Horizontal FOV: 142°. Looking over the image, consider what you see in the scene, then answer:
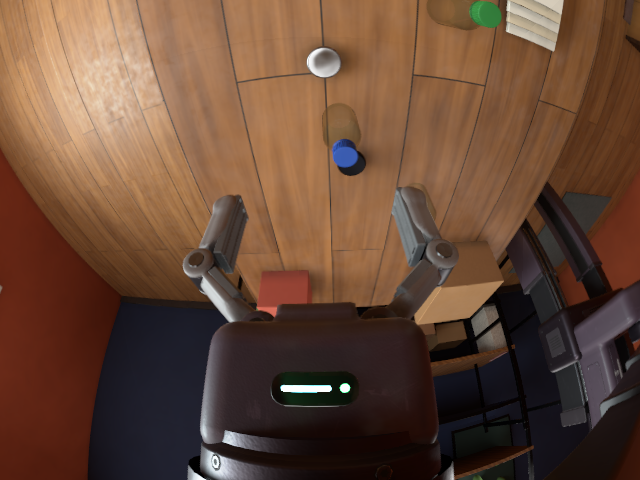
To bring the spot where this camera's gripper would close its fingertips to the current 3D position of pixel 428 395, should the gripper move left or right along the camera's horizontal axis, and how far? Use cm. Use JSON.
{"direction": "right", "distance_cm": 2.5}

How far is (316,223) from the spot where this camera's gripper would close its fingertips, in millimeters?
481

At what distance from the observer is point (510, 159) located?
1.442ft

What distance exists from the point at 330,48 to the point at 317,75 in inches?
1.84

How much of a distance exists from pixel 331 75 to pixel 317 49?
0.151 feet

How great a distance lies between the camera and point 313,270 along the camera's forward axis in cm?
75.1

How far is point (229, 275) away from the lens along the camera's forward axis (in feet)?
7.463

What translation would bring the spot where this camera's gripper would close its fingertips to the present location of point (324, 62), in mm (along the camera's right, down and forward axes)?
(7, -237, 193)

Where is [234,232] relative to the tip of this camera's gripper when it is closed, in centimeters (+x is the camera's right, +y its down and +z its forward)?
(-3.5, 1.5, -1.4)

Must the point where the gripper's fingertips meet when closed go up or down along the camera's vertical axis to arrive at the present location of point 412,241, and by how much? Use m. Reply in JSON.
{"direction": "down", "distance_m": 0.019}

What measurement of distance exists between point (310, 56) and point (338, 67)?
44 mm

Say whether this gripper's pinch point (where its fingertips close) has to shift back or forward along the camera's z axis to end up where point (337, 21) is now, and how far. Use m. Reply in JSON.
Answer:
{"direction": "forward", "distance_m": 0.156}

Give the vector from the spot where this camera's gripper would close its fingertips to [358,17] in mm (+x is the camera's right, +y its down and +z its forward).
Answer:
(55, -297, 150)

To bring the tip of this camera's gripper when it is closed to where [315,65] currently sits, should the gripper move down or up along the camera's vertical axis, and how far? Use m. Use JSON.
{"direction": "up", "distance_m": 0.234}

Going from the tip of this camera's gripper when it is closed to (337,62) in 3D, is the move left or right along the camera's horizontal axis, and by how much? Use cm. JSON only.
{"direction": "right", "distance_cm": 2.6}

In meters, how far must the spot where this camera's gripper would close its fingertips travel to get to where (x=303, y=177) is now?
0.395

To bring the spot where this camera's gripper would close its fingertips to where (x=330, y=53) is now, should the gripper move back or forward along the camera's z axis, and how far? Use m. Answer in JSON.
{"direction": "forward", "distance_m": 0.182}

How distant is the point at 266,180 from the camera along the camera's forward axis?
502 millimetres

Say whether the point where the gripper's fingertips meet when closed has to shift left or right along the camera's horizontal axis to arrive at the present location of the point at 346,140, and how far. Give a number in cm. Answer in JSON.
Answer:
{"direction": "right", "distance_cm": 3.5}

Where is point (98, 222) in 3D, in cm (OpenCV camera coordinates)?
(-194.7, -15.4, 168.8)
